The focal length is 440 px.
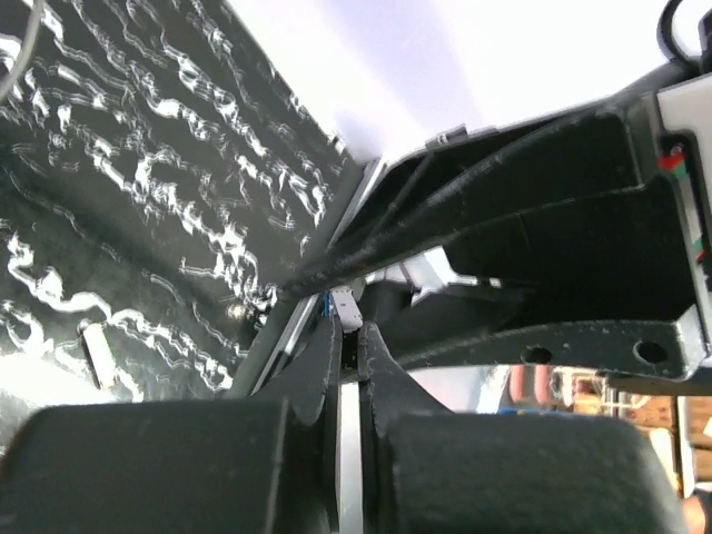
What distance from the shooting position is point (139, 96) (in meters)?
0.44

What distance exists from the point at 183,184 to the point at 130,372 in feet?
0.66

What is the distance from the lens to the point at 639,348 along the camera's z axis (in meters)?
0.13

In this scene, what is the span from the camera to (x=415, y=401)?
79mm

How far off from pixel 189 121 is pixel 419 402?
19.16 inches

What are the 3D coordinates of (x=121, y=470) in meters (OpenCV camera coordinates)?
(-0.018, 0.016, 0.034)

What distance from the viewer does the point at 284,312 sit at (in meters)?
0.55

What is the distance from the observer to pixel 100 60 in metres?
0.41

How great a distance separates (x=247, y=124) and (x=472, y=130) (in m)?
0.33

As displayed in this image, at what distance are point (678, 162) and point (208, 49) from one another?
52.9 centimetres

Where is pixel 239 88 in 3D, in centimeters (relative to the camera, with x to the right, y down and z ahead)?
(-14.7, -22.8, 53.9)

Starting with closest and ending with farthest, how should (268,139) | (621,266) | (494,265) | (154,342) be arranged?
(621,266), (494,265), (154,342), (268,139)

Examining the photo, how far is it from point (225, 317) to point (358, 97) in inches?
15.41

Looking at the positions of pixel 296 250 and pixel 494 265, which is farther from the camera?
pixel 296 250

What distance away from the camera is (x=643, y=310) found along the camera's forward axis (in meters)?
0.13

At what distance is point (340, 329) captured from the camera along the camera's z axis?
0.434 ft

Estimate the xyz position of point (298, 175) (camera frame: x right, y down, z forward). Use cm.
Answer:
(-8.1, -13.2, 59.8)

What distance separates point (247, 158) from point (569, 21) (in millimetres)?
407

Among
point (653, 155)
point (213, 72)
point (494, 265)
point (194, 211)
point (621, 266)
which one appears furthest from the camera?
point (213, 72)

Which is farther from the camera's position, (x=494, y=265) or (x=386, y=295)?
(x=386, y=295)

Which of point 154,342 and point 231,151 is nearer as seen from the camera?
point 154,342

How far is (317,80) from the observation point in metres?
0.65

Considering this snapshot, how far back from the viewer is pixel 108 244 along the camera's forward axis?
15.75 inches
